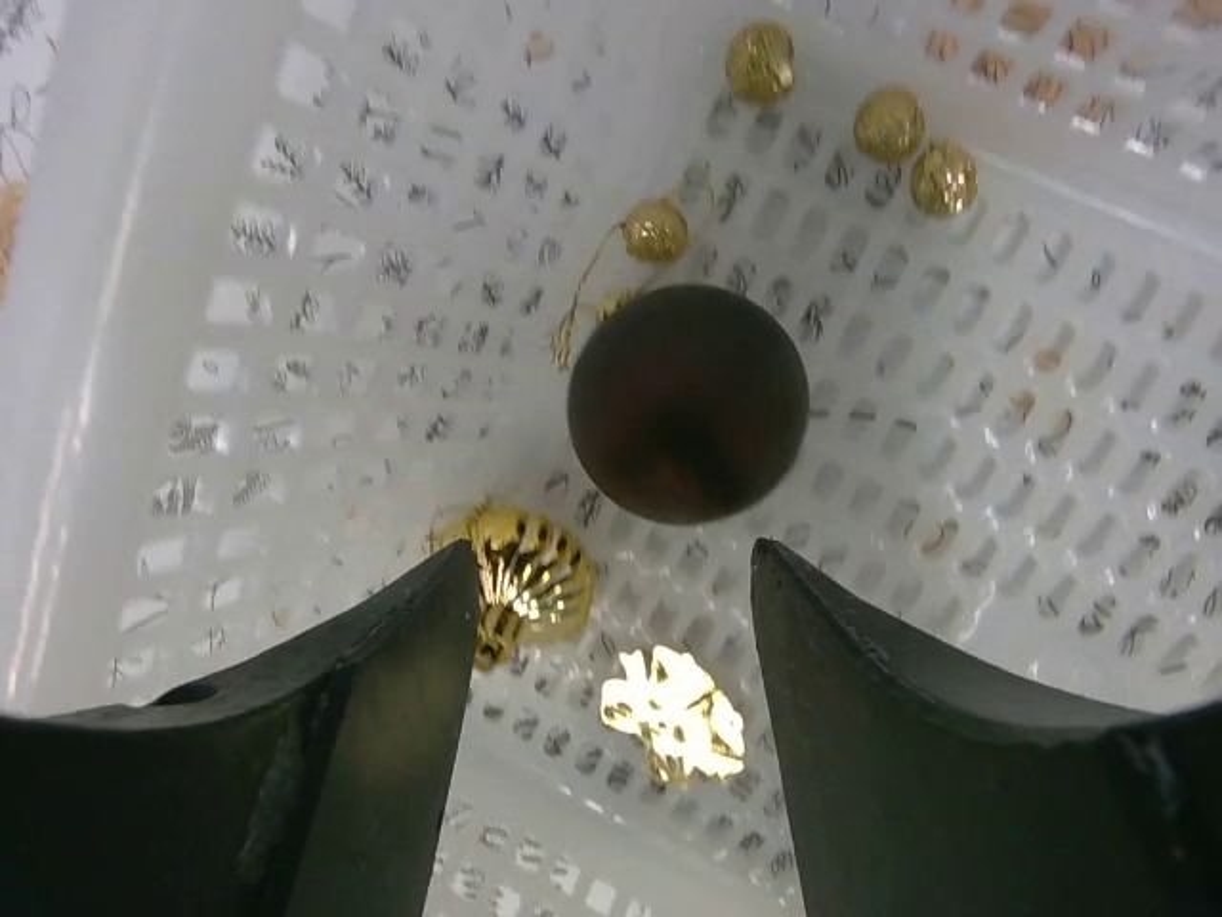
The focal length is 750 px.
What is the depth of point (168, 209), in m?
0.09
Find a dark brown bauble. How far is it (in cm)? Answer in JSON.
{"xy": [690, 396], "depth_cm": 14.2}
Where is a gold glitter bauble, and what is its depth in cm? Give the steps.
Location: (760, 48)
Endpoints: (726, 63), (793, 63)
Span in pixels = 793 - 726 = 67 px
Actual span ≈ 1.3 cm
Depth = focal length × actual span / span in pixels = 750 × 1.3 / 67 = 14.6 cm
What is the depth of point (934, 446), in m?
0.17
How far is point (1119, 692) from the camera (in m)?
0.17
